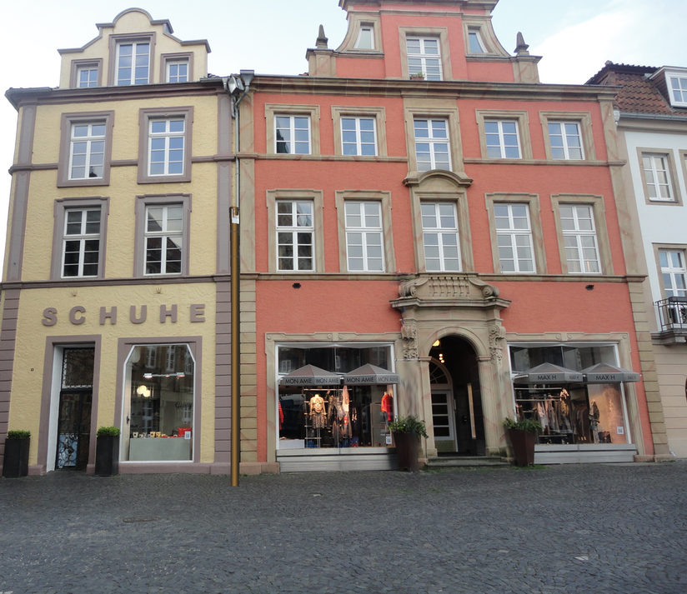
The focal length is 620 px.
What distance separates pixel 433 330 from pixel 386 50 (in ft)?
29.3

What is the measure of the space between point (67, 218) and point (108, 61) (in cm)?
510

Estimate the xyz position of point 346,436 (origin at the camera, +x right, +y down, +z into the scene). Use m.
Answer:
(0.08, 3.62, 15.93)

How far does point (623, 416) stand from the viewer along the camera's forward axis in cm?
1692

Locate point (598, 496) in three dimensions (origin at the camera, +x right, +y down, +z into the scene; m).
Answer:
(4.43, 3.47, 10.73)

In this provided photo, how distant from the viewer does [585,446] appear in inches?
648

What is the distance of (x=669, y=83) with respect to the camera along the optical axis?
69.6 ft

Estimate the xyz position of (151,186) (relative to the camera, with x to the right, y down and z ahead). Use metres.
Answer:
(-5.35, -3.09, 17.17)

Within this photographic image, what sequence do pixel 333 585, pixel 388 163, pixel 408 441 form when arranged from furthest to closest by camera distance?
pixel 388 163
pixel 408 441
pixel 333 585

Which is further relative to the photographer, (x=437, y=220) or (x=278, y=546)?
(x=437, y=220)

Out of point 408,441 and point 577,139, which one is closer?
point 408,441

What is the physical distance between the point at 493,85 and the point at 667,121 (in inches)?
240

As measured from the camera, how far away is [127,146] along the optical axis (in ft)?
57.4

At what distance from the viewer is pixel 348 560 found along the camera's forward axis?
6.64m

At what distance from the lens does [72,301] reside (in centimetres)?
1620

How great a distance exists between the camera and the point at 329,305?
54.2ft

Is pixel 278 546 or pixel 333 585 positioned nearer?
pixel 333 585

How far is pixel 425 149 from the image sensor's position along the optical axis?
18.3 meters

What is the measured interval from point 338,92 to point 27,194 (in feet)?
30.4

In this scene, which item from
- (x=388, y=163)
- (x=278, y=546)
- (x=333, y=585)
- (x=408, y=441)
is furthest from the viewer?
(x=388, y=163)

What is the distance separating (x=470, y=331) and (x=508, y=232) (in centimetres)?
336

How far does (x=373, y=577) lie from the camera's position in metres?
6.02

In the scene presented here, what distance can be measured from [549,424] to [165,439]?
33.1ft
